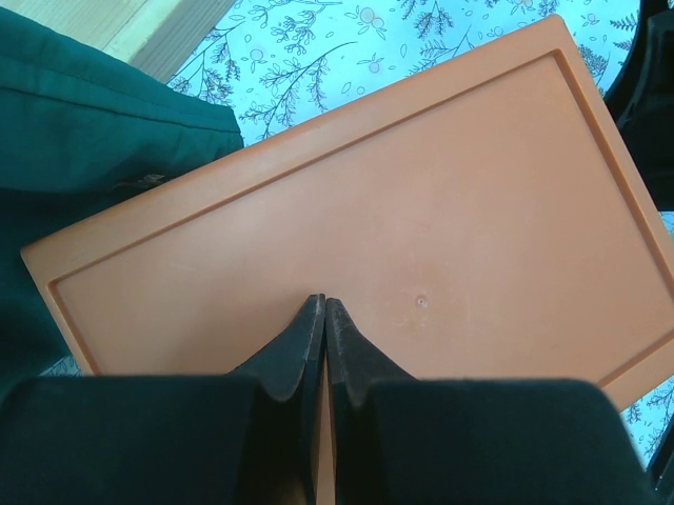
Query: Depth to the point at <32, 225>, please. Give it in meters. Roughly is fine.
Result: 0.13m
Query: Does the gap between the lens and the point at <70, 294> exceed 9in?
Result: no
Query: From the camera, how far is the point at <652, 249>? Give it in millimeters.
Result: 183mm
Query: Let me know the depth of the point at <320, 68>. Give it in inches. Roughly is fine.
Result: 12in
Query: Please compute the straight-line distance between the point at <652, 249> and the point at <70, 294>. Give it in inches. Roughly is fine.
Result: 9in
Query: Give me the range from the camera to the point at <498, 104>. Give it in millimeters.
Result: 172mm
